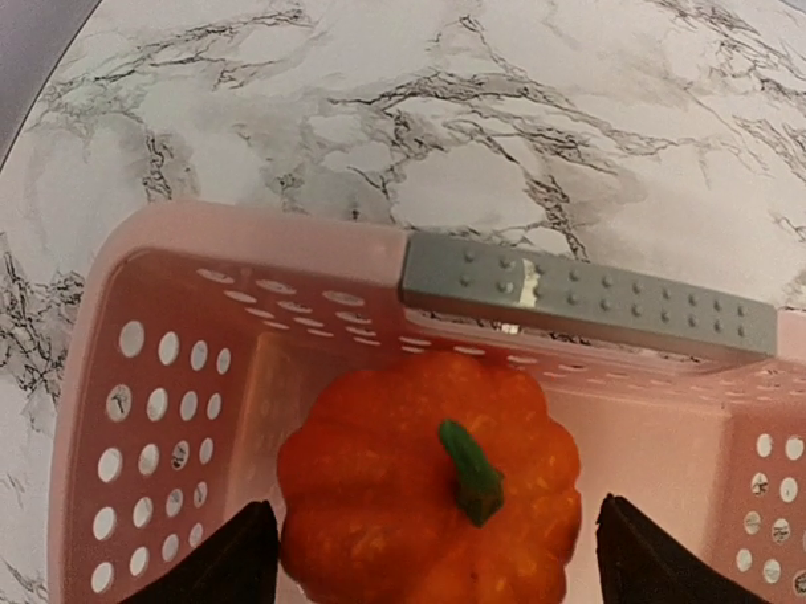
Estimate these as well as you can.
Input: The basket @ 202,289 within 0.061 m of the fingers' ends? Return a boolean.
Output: False
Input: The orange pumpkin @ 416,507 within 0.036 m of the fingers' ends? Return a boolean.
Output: True
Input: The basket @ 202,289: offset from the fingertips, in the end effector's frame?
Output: Left by 0.058 m / up by 0.047 m / forward by 0.028 m
